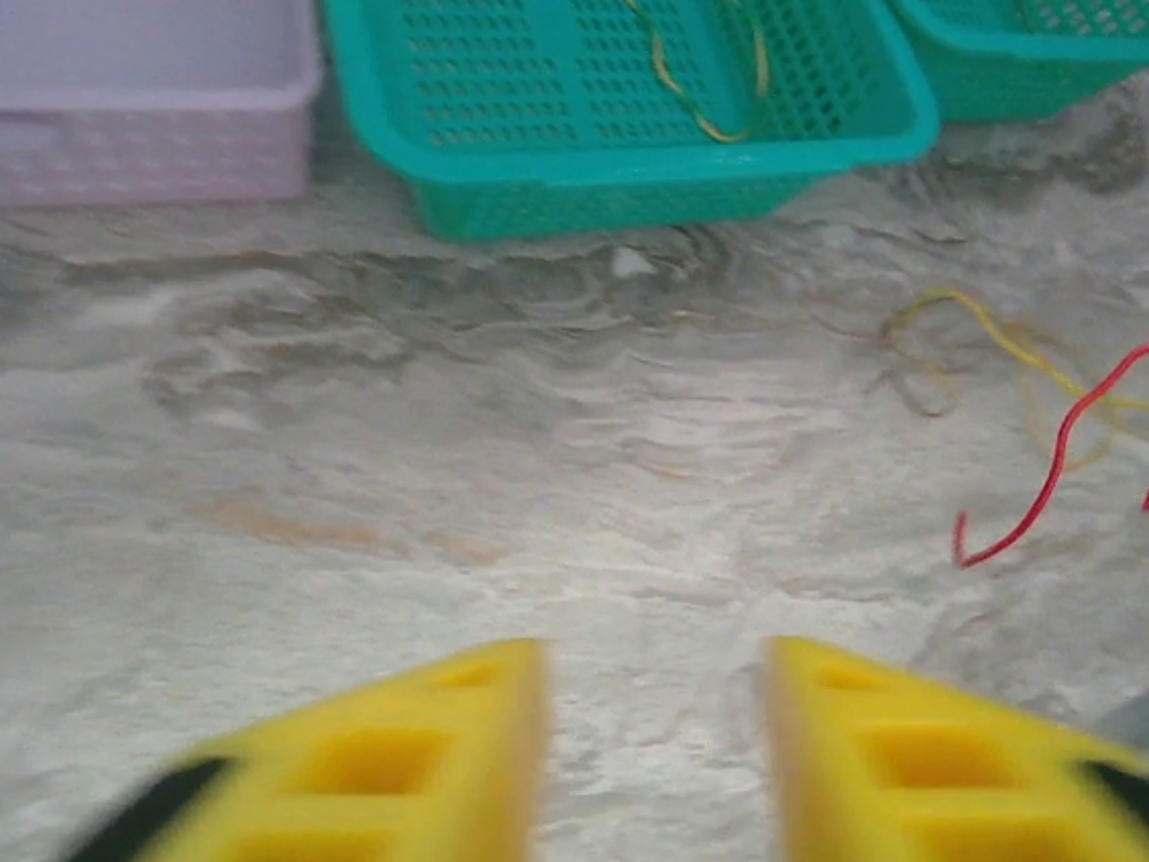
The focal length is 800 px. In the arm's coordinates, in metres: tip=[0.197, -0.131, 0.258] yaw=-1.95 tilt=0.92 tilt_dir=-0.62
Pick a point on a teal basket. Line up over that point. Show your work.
Teal basket: pixel (522, 111)
Where the gripper would land: (466, 730)
Error right in the image ≈ 0.002 m
Error up in the image ≈ 0.304 m
Image right, in the arm's axes = (cos(yaw), sin(yaw)) = (cos(-1.95), sin(-1.95)) = (-0.370, -0.929)
Image up, in the arm's axes = (-sin(yaw), cos(yaw)) = (0.929, -0.370)
Move = error right · image right + error up · image up = 0.002 · (-0.370, -0.929) + 0.304 · (0.929, -0.370) = (0.282, -0.114) m
Target = tip + move = (0.197, -0.131) + (0.282, -0.114) = (0.479, -0.245) m
Length of the move = √(0.282² + (-0.114)²) = 0.304 m
Lined up before the move (within 0.02 m)? 0.304 ≥ 0.02, so no
